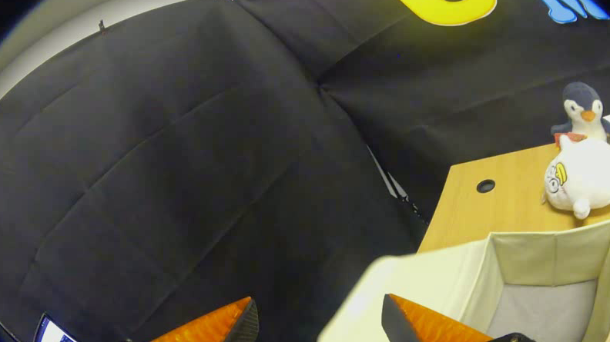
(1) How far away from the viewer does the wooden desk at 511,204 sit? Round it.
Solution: 45cm
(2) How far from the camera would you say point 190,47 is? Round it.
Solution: 64cm
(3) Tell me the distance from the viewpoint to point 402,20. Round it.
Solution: 60cm
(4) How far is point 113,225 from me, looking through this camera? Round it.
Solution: 43cm
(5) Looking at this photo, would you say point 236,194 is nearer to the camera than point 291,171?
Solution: yes
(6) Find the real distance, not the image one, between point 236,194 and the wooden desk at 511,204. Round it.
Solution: 70cm
